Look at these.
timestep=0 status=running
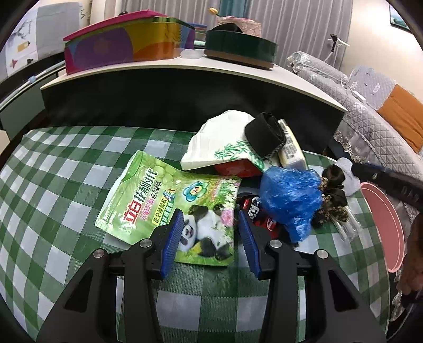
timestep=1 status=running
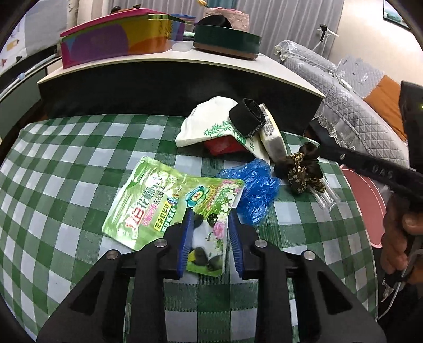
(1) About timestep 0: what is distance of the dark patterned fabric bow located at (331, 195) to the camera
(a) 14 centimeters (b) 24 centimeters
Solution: (a) 14 centimeters
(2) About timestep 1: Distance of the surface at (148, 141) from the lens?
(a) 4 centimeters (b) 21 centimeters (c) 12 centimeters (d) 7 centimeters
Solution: (b) 21 centimeters
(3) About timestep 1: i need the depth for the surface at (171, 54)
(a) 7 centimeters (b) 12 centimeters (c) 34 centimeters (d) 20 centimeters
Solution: (d) 20 centimeters
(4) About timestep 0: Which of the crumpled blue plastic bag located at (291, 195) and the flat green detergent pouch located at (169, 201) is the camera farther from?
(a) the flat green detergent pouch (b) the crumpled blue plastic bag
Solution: (a) the flat green detergent pouch
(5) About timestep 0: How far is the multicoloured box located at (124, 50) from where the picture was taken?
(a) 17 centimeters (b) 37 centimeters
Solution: (a) 17 centimeters
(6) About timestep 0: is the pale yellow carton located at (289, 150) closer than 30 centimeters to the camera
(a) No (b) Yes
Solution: (b) Yes
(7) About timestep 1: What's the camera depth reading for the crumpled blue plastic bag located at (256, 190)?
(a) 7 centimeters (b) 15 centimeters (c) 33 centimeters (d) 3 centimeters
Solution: (b) 15 centimeters
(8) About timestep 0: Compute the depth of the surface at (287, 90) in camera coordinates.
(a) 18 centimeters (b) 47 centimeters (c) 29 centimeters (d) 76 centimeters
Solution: (a) 18 centimeters
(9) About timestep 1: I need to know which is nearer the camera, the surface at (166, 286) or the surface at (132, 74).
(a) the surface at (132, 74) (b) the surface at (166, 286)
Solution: (b) the surface at (166, 286)
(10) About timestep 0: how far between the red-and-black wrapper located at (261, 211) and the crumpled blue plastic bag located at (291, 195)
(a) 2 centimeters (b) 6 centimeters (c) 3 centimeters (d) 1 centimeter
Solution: (c) 3 centimeters
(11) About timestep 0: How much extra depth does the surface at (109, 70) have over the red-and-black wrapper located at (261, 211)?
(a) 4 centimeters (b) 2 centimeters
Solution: (a) 4 centimeters
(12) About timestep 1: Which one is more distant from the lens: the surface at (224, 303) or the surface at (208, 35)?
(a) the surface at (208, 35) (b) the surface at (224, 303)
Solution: (a) the surface at (208, 35)
